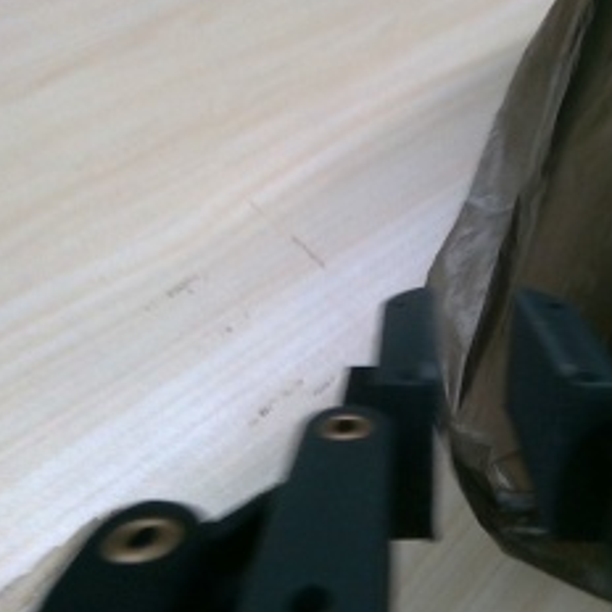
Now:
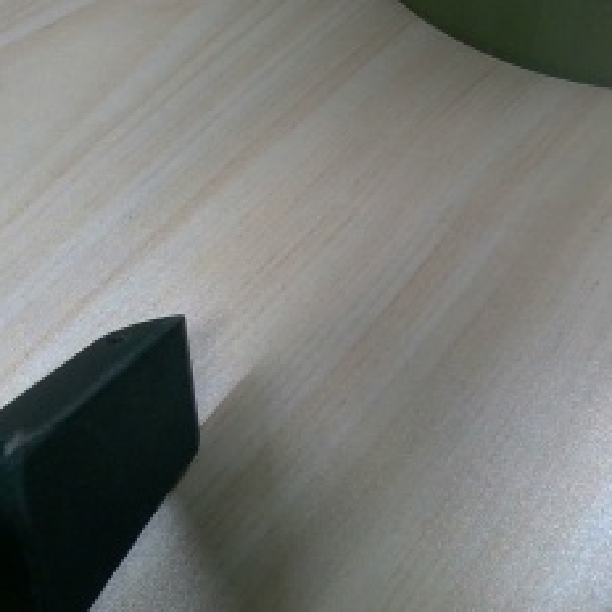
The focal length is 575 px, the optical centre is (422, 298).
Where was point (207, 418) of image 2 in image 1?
out of view
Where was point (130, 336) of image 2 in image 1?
on the gripper
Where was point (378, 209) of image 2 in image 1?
out of view
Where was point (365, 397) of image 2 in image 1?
out of view
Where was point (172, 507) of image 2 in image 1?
out of view
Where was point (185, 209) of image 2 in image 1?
out of view
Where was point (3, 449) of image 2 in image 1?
on the gripper
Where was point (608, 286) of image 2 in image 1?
out of view
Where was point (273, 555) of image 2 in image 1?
out of view
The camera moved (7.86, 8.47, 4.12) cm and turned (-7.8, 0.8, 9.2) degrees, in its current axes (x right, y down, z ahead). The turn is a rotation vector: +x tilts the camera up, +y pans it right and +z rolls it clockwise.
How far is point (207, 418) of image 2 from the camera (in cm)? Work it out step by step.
Same point in image 1: out of view, so can't triangulate
Depth ≈ 9.8 cm
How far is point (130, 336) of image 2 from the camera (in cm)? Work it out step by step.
Same point in image 1: it moves with the camera, so can't triangulate
Depth ≈ 7.8 cm
